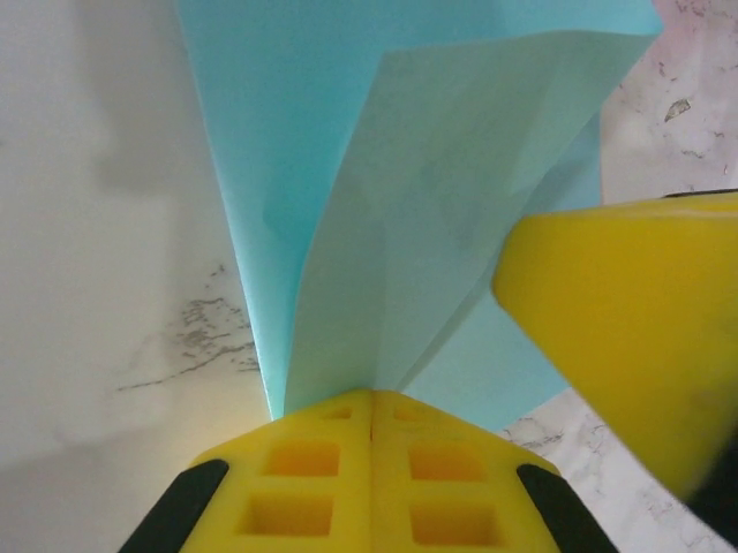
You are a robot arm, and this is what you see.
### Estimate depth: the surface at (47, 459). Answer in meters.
0.063 m

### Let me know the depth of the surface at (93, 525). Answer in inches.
2.7 in

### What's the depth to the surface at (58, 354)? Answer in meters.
0.060 m

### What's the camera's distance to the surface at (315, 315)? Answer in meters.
0.083 m

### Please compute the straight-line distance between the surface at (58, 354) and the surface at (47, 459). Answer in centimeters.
1.6 cm

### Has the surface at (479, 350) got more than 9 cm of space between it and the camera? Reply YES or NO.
YES

